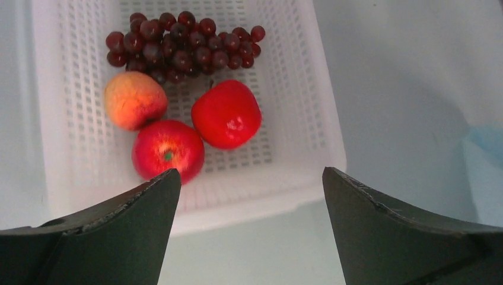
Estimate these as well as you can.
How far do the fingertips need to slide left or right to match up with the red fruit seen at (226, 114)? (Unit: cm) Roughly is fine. 3 centimetres to the left
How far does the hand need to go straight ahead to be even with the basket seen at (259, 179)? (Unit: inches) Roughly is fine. 3 inches
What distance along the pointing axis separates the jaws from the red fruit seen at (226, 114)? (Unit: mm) 116 millimetres
